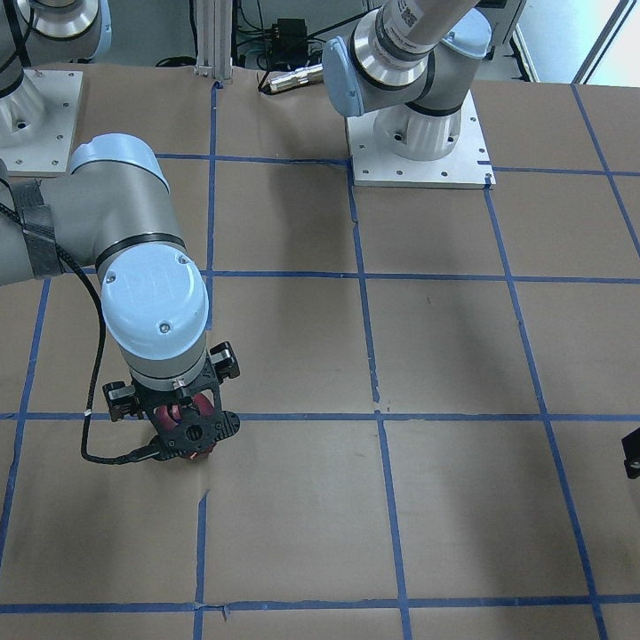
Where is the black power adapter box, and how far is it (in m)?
(285, 43), 2.239 m
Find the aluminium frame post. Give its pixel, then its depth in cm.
(213, 50), 114.5 cm
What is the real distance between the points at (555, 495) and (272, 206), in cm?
60.5
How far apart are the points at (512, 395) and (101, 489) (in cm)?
58.8
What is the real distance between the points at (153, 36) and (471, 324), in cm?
184.7
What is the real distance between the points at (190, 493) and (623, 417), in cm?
61.7
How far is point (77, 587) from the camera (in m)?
0.738
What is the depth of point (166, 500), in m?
0.794
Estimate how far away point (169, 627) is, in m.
0.721
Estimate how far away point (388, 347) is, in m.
0.920
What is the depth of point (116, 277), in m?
0.444
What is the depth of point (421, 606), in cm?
74.5
